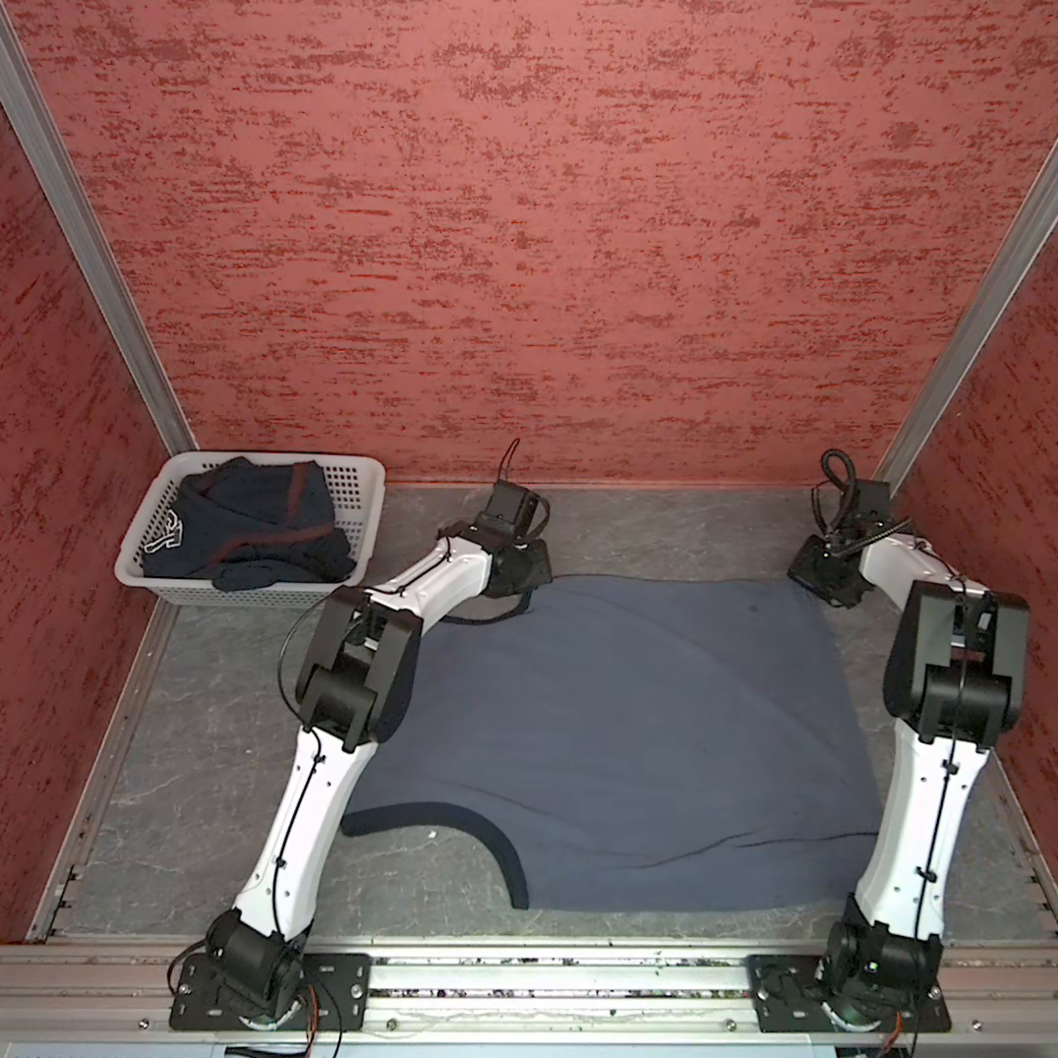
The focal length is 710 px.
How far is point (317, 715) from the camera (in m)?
0.66
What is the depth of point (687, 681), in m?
1.01
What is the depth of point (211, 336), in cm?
104.9
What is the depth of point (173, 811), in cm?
88.0
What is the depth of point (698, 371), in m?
1.09
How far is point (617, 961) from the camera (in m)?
0.79
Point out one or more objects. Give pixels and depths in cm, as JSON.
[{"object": "aluminium base rail frame", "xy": [1044, 995], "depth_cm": 77.6}, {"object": "dark navy maroon-trimmed tank top", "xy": [238, 522], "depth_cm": 107.0}]
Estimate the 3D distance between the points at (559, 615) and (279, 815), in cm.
50.9
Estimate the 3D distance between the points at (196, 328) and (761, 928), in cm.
108.2
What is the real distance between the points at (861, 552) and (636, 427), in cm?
44.5
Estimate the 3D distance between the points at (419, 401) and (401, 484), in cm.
19.7
